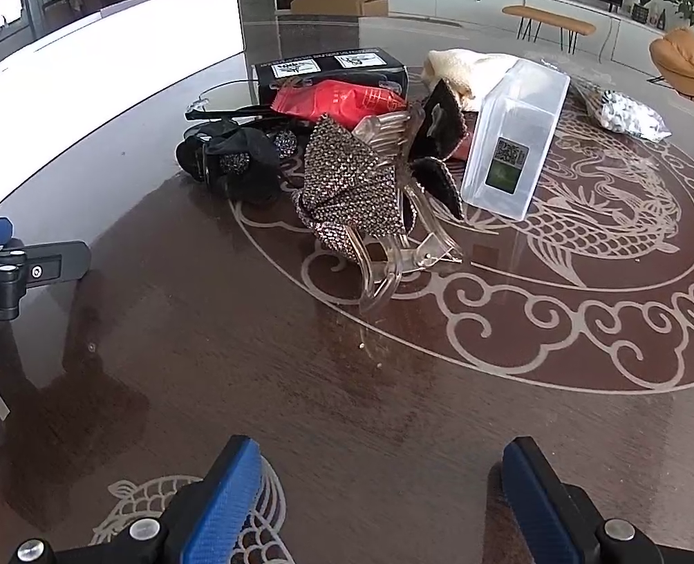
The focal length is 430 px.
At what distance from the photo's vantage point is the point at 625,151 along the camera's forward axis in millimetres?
257

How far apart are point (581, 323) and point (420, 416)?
0.08m

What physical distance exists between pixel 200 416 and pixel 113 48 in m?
0.36

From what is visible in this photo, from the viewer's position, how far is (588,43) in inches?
79.10

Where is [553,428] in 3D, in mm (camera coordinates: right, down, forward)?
(67, 47, 121)

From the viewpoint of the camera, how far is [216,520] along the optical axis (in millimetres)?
79

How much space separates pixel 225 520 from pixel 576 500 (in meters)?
0.08

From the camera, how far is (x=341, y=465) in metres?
0.12

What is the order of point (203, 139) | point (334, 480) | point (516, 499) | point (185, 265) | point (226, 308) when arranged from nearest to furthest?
point (516, 499)
point (334, 480)
point (226, 308)
point (185, 265)
point (203, 139)

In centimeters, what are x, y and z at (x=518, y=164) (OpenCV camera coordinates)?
(7.3, -5.3, 17.0)

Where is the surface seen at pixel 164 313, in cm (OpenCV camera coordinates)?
(-7.6, 1.1, 16.7)

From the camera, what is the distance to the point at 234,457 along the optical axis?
0.10 meters

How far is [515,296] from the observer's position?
16.2cm

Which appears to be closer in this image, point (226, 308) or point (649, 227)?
point (226, 308)

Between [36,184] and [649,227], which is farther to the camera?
[36,184]

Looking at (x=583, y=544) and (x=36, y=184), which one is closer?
(x=583, y=544)

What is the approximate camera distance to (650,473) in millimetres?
105

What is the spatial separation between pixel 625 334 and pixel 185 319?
0.586 feet

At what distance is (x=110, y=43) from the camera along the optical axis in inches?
12.05

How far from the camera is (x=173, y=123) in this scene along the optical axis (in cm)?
31.1

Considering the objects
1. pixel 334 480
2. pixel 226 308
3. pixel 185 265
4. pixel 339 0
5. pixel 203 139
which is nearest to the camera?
pixel 334 480

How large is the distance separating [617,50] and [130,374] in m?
2.86
